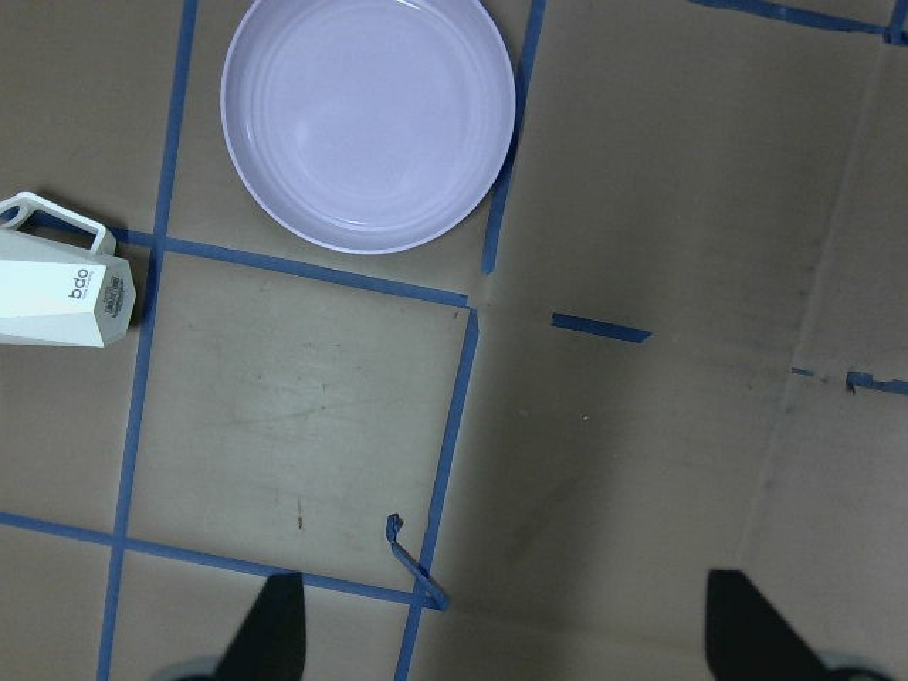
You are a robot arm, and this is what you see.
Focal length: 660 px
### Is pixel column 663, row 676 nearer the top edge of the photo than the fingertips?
No

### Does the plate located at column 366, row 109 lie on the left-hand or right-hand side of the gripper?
Left

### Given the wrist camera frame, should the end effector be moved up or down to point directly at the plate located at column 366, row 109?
Up

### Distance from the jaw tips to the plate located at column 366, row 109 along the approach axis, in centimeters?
32.3 cm

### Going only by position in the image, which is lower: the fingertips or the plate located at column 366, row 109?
The fingertips

